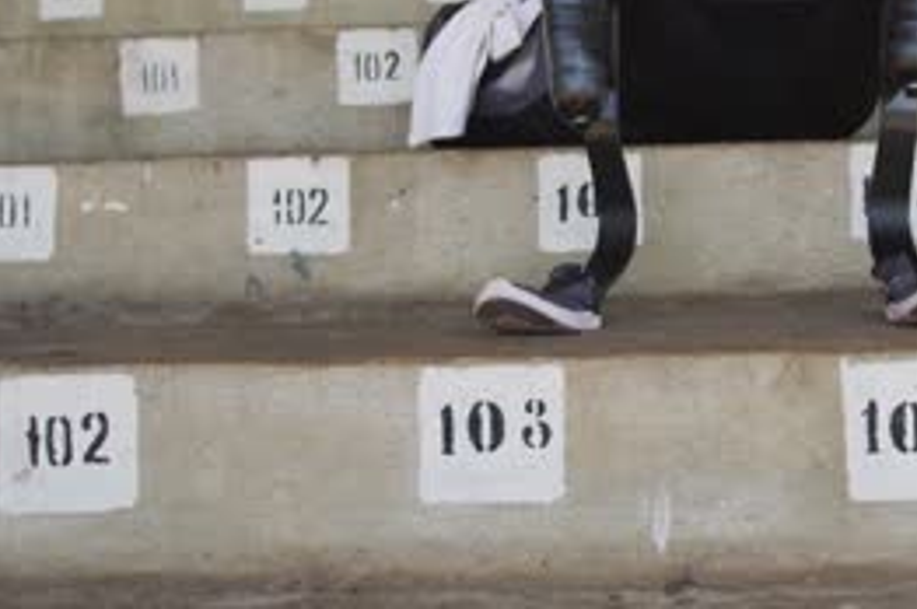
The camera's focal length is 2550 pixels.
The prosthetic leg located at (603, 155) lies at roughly 322 centimetres from the camera.
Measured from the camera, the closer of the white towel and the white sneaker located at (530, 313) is the white sneaker.
